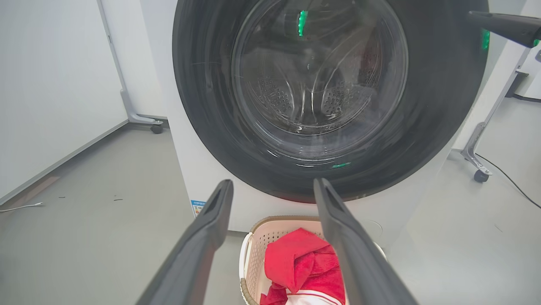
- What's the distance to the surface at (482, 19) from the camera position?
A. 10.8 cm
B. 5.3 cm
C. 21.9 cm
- C. 21.9 cm
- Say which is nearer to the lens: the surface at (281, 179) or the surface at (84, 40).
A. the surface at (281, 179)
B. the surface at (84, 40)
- A. the surface at (281, 179)
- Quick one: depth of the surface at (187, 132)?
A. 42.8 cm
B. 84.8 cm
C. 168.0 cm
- A. 42.8 cm
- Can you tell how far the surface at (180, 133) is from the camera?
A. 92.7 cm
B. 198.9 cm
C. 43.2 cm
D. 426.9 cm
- C. 43.2 cm
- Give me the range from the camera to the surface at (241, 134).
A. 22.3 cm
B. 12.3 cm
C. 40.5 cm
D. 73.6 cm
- C. 40.5 cm
